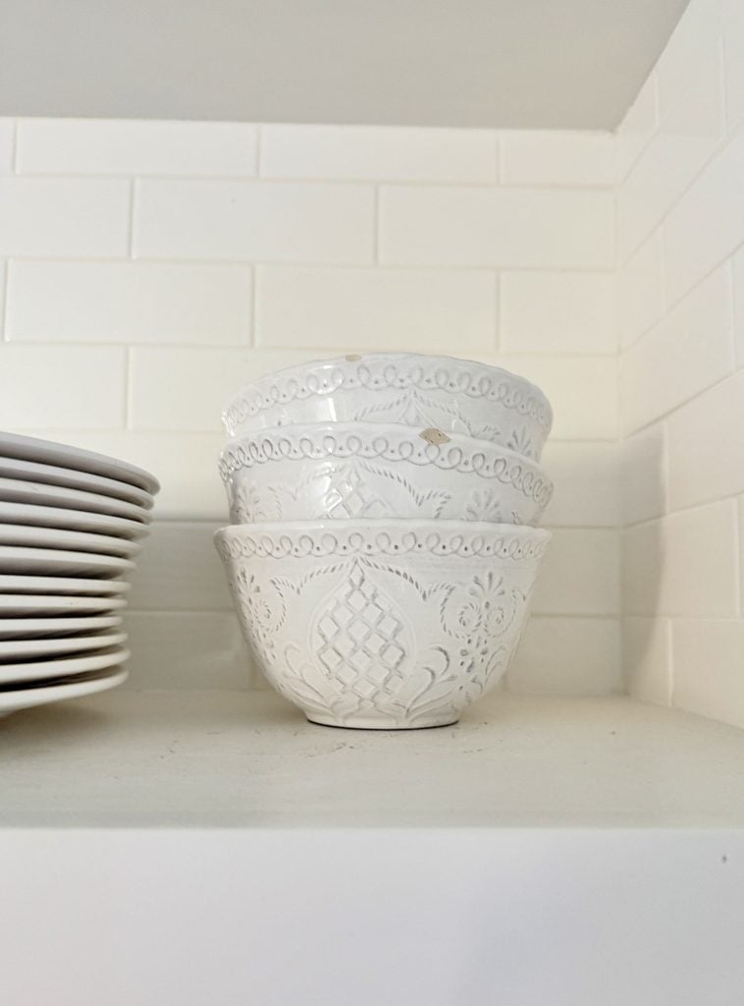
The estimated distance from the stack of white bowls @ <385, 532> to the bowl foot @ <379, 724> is 9.5 cm.
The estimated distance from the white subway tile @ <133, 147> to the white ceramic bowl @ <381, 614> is 39.0 cm.
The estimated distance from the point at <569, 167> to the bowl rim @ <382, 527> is 35.1 cm.
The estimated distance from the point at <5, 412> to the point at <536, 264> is 34.3 cm.
